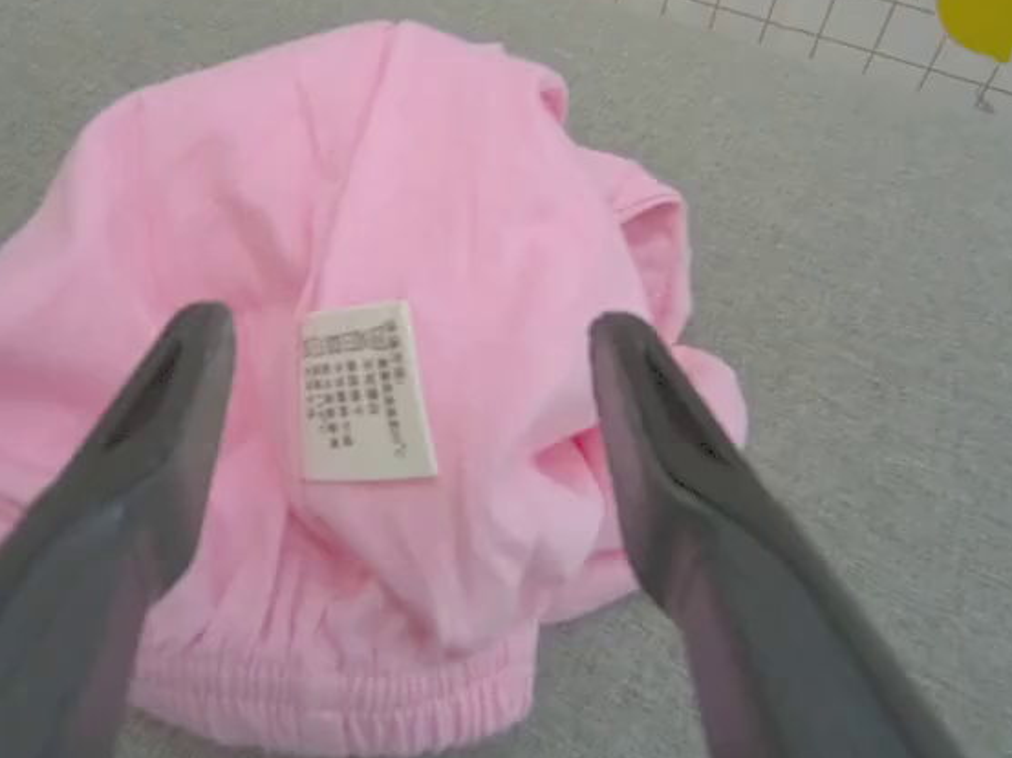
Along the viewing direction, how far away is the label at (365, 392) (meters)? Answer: 0.143 m
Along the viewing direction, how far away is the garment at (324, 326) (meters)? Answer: 0.148 m
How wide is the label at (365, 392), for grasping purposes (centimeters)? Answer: 2.0 cm
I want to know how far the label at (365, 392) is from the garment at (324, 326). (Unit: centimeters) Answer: 1.3 cm
